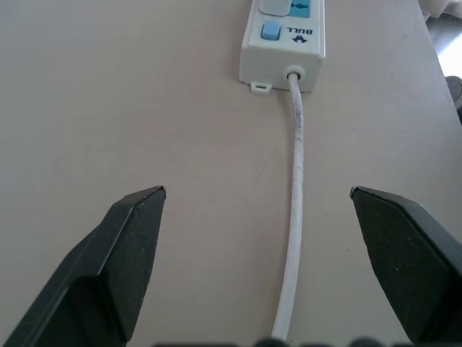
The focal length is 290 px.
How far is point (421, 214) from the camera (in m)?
0.07
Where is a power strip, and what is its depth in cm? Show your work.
Pixel: (281, 45)
Edges: (242, 47), (325, 47)
Size in pixels = 325 - 242 = 83 px
Physical size ≈ 5.6 cm
Depth = focal length × physical size / size in pixels = 290 × 5.6 / 83 = 19.6 cm
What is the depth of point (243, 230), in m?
0.16
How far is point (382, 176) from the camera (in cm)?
18.0
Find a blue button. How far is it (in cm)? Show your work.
Pixel: (271, 29)
Edges: (262, 31), (280, 31)
Size in pixels = 280 - 262 = 18 px
Physical size ≈ 1.2 cm
Depth = focal length × physical size / size in pixels = 290 × 1.2 / 18 = 19.3 cm
